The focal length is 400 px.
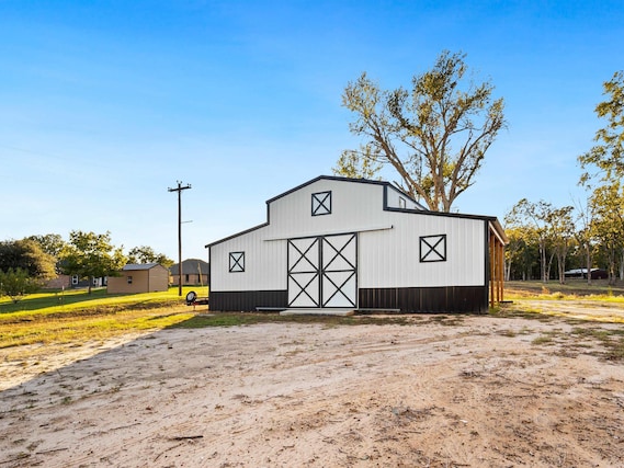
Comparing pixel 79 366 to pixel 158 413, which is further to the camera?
pixel 79 366

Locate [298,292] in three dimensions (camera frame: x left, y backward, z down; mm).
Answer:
(551, -16561, 2438)

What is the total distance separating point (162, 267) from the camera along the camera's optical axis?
135 ft

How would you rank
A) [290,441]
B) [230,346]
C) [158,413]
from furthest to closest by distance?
1. [230,346]
2. [158,413]
3. [290,441]

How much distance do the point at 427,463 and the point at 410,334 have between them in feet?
20.2

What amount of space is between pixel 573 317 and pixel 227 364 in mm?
10351

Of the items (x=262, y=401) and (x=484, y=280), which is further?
(x=484, y=280)

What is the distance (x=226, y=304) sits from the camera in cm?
1823

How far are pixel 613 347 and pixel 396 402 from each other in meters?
4.98

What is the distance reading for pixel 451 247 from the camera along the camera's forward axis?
1352cm

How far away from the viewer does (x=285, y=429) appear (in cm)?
354

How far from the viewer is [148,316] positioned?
1585 centimetres

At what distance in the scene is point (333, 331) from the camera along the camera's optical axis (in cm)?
990

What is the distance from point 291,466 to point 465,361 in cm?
399

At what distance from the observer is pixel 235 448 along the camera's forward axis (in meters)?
3.17

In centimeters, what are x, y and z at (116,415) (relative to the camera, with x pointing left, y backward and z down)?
(197, -400, 184)

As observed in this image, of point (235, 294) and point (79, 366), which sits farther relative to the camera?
point (235, 294)

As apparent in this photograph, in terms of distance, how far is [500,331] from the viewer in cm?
895

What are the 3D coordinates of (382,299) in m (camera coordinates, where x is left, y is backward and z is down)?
(-2.63, -14.82, 2.47)

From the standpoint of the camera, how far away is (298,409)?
159 inches

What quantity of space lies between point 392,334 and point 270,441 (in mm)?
6007

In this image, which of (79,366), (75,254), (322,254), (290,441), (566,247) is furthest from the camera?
(566,247)

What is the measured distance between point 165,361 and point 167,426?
3166 mm
